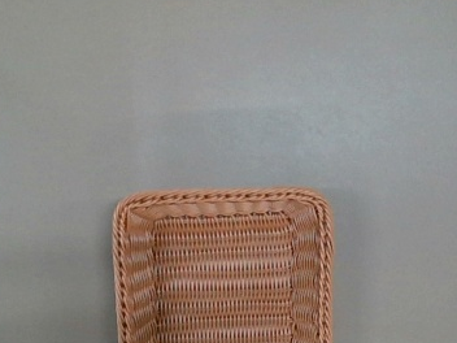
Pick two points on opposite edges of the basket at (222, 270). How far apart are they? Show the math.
Physical size: about 24.0 cm
Opposite edges: (119, 336), (330, 329)
Apparent size = sqrt((330 - 119)^2 + (336 - 329)^2) = 211 px
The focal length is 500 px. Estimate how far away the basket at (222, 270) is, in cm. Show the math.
Depth = focal length * physical size / apparent size = 500 * 24.0 / 211 = 56.9 cm
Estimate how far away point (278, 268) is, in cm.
61.6
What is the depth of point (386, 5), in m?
0.585
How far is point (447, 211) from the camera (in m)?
0.623
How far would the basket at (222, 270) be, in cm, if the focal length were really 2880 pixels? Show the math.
Depth = focal length * physical size / apparent size = 2880 * 24.0 / 211 = 327.6 cm
